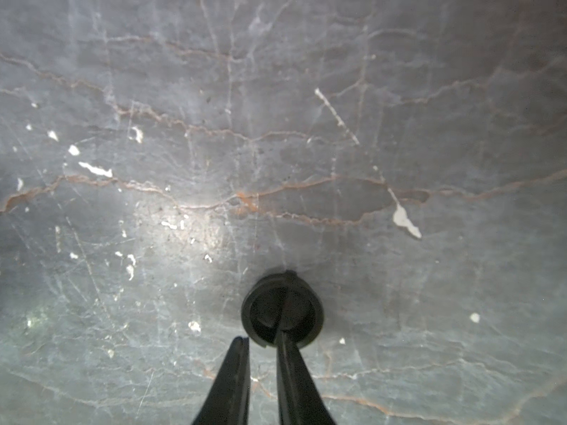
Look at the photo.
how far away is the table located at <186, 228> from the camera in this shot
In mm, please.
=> 97 mm.
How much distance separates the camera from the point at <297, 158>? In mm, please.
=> 90 mm.
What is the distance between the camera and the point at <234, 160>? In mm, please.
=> 90 mm.
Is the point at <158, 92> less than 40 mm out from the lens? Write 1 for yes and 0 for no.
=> 0
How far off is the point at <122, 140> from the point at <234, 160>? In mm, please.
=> 44 mm.
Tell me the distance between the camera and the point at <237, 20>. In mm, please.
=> 77 mm.
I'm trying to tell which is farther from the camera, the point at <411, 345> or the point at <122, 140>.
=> The point at <411, 345>.
